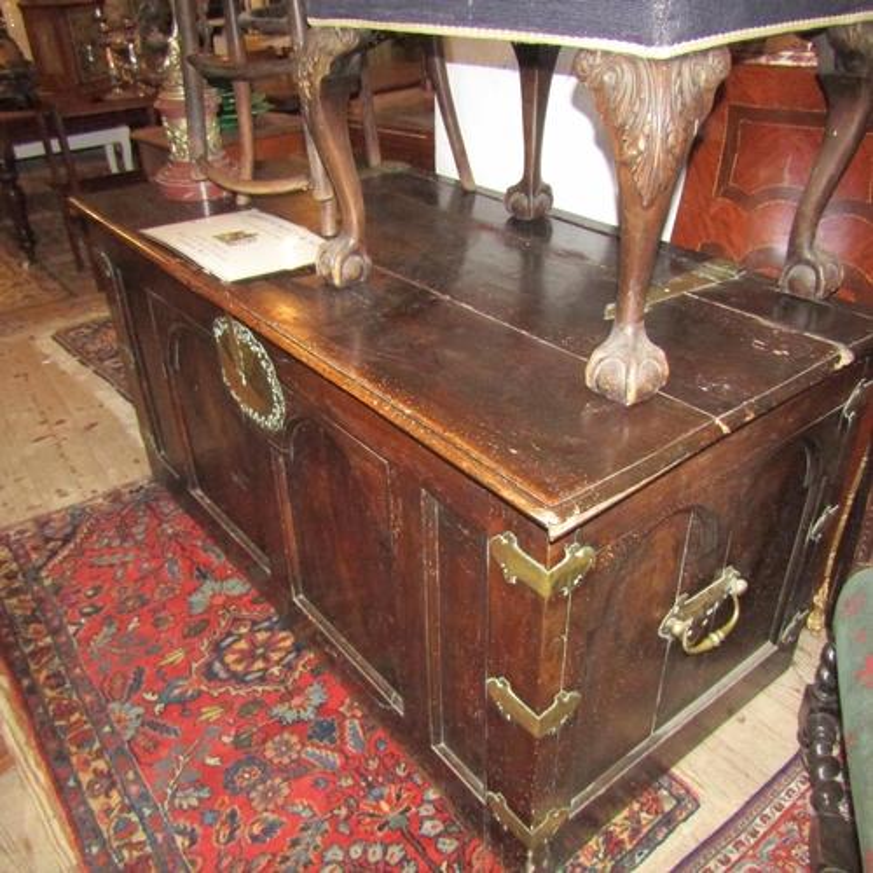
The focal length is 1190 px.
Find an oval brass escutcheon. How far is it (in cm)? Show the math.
Position in the image: (248, 374)
Edges: (222, 316), (276, 430)
Apparent size = √((276 - 222)² + (430 - 316)²) = 126 px
Real size ≈ 16.9 cm
Depth = focal length · real size / apparent size = 1190 · 16.9 / 126 = 159.6 cm
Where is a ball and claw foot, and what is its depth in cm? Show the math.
Position in the image: (627, 369)
Edges: (585, 374), (666, 362)
Apparent size = √((666 - 585)² + (374 - 362)²) = 82 px
Real size ≈ 8.6 cm
Depth = focal length · real size / apparent size = 1190 · 8.6 / 82 = 124.8 cm
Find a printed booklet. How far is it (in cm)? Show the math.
Position in the image: (240, 243)
Edges: (144, 233), (316, 248)
Apparent size = √((316 - 144)² + (248 - 233)²) = 173 px
Real size ≈ 24.7 cm
Depth = focal length · real size / apparent size = 1190 · 24.7 / 173 = 169.9 cm
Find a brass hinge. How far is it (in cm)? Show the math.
Position in the image: (688, 281)
Edges: (604, 313), (739, 264)
Apparent size = √((739 - 604)² + (313 - 264)²) = 144 px
Real size ≈ 18.5 cm
Depth = focal length · real size / apparent size = 1190 · 18.5 / 144 = 152.9 cm
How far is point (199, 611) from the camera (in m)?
1.923
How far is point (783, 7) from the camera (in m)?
1.197
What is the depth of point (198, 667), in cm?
181.0
